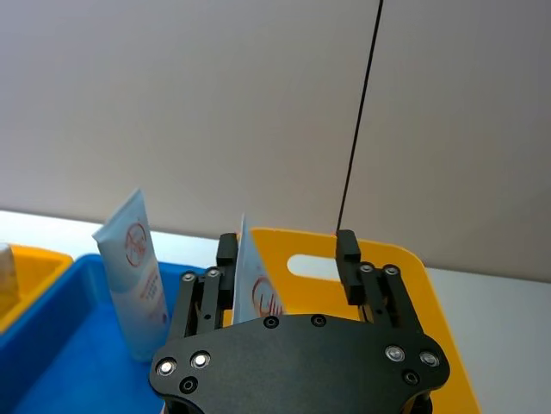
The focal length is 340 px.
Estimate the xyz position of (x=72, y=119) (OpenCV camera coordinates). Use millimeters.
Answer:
(-290, -122, 477)

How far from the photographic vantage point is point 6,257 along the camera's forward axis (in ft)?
1.11

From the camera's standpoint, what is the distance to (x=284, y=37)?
1.322 ft

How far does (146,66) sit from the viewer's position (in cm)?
43.3

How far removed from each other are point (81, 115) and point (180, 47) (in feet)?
0.58

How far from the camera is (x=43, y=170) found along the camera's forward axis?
1.717ft

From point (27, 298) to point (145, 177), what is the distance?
0.796 ft

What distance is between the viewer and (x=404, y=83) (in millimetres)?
415

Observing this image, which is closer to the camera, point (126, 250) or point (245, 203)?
point (126, 250)

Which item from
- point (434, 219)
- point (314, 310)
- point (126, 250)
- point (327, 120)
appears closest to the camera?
point (126, 250)

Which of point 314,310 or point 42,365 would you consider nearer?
point 42,365

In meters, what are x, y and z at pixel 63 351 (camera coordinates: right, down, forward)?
(-0.215, 0.147, 0.338)

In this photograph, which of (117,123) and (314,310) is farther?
(117,123)

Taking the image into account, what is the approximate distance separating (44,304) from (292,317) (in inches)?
11.76

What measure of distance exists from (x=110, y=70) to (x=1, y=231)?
314 millimetres

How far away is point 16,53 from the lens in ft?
1.44

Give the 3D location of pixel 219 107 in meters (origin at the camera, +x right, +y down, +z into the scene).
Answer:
(-0.077, -0.130, 0.450)

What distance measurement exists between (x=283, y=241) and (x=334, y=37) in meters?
0.25

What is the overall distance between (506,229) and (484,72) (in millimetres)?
237

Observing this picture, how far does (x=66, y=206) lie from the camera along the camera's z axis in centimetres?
55.3

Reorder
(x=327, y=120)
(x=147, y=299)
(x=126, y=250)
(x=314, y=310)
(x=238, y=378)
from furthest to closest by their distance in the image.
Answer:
(x=327, y=120), (x=314, y=310), (x=147, y=299), (x=126, y=250), (x=238, y=378)

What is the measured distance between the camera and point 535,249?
0.51 m

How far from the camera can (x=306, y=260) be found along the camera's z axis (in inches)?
20.07
